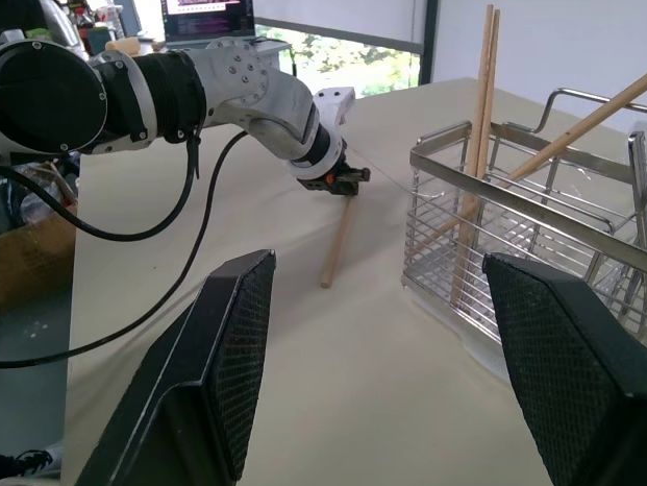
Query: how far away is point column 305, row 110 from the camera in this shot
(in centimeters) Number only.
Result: 37.0
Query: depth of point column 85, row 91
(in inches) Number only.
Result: 9.4
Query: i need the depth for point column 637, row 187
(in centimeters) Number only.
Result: 22.6
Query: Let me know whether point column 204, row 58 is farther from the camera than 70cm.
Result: No
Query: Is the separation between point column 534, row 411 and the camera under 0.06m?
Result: No
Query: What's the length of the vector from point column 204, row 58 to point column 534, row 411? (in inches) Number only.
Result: 12.3
